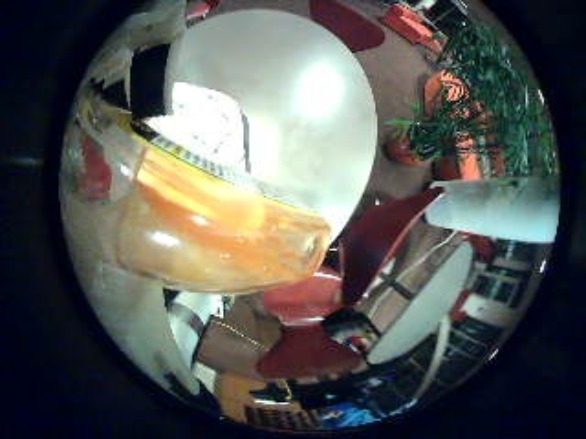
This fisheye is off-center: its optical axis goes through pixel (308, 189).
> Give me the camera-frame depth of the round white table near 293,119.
Approx. 274 mm
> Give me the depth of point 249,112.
Approx. 255 mm
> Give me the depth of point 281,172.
Approx. 264 mm
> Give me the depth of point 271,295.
Approx. 602 mm
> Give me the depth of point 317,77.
Approx. 289 mm
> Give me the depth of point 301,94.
Approx. 280 mm
